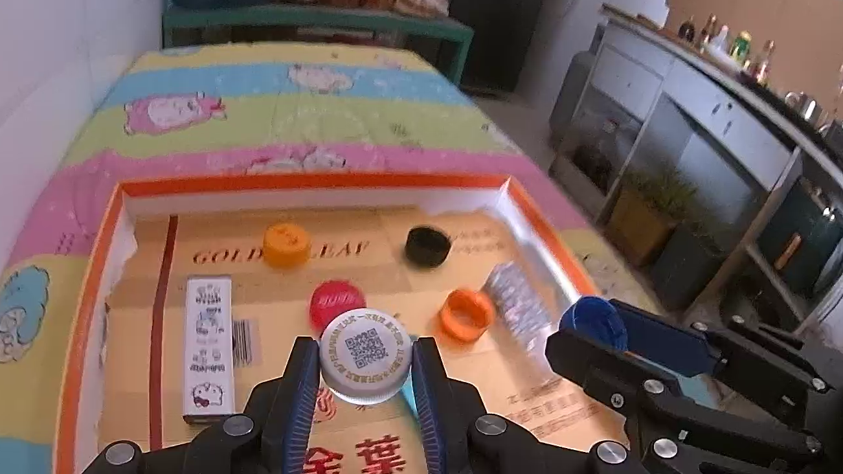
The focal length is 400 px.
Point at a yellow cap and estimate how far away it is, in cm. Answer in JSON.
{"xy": [287, 244], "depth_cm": 24.0}
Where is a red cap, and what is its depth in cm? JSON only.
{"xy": [334, 297], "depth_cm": 21.0}
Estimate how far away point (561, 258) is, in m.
0.260
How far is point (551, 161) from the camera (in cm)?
165.7
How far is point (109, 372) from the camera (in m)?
0.165
